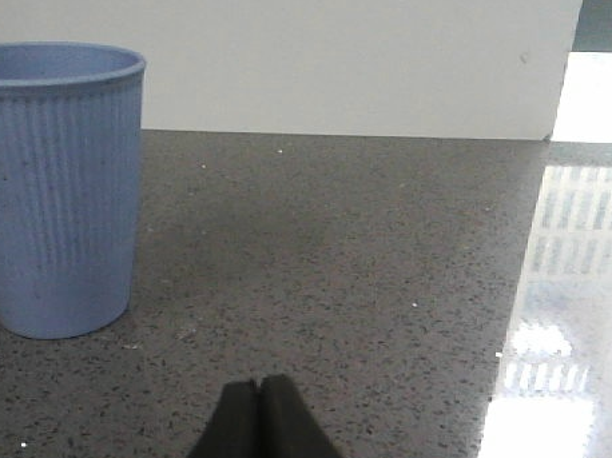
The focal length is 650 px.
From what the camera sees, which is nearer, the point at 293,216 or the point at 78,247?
the point at 78,247

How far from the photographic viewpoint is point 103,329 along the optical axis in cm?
27.3

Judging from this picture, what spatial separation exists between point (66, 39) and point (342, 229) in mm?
293

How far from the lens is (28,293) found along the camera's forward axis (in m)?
0.25

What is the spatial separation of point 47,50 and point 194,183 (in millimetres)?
171

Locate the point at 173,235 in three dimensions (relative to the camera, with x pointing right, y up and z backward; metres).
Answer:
(-0.075, -0.004, -0.365)

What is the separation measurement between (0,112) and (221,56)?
337mm

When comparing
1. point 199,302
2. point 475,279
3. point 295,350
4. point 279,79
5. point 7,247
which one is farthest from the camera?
point 279,79

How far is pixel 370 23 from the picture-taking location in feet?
1.73

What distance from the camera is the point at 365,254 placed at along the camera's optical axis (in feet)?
1.17

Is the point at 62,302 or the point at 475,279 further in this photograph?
the point at 475,279

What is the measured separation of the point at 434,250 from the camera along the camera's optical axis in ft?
1.20

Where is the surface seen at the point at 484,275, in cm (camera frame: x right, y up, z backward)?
(9.1, -2.4, -34.1)

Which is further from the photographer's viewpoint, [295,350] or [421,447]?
[295,350]

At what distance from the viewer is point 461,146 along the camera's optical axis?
541 mm

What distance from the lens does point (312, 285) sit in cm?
32.1

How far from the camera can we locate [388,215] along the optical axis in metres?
0.41

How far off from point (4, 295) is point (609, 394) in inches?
9.38

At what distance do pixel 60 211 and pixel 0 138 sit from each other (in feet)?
0.11

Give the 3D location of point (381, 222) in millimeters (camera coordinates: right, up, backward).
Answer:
(45, 4, -399)

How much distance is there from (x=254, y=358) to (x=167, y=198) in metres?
0.19

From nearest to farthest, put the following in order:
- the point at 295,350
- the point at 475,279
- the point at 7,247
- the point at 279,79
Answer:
the point at 7,247 < the point at 295,350 < the point at 475,279 < the point at 279,79

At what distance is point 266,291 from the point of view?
31.1 centimetres
